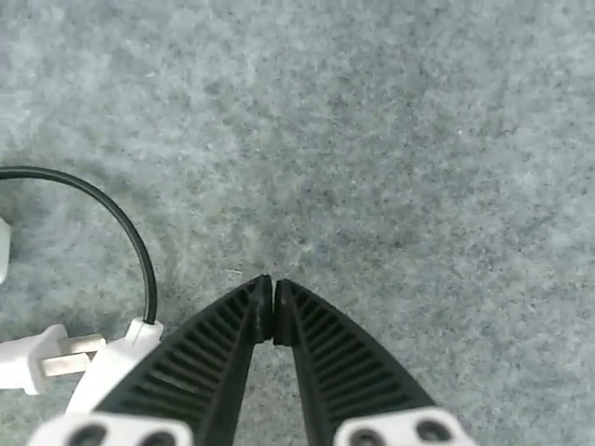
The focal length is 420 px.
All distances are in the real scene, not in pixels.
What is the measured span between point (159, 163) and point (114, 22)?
0.054m

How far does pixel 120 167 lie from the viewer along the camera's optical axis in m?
0.152

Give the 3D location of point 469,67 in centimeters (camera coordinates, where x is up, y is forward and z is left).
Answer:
(5.8, 15.6, -6.0)

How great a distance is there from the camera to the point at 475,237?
0.509ft

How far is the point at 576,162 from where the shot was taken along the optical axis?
15.6cm

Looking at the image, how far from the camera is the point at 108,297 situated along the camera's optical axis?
152 mm

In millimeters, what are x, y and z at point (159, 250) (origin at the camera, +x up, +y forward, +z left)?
(-10, 153, 54)

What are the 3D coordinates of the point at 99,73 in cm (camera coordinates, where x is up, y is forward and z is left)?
(5.4, 15.2, 7.5)

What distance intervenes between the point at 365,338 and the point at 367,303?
5.4 cm

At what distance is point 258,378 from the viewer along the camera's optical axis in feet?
0.502

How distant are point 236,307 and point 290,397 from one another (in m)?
0.056

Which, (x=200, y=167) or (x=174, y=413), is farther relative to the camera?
(x=200, y=167)

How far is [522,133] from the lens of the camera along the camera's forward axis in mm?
156

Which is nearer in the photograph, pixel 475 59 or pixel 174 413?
pixel 174 413

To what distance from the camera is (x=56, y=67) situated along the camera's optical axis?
15.2 centimetres

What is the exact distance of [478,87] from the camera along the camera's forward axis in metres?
0.156

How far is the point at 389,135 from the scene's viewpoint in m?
0.155

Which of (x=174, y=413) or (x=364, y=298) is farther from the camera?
(x=364, y=298)

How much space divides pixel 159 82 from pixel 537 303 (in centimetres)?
16.1

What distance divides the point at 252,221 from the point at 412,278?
6.2 cm

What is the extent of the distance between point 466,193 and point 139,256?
4.67 inches
